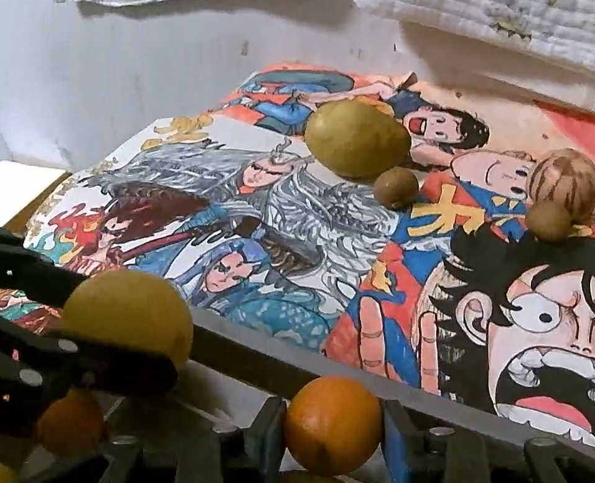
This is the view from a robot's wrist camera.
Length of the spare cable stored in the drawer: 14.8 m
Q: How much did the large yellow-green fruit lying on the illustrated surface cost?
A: The photo can't tell us what that fruit cost.
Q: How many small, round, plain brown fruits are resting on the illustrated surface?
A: Two
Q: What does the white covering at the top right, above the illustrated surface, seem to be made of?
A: It seems to be made of quilted fabric.
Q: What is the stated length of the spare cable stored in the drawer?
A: 14.8 m
Q: Not the pixel distance, the real one: how far is the spot at (240, 349) from the gray tray near (228, 358) in m? Digits only.
A: 0.008
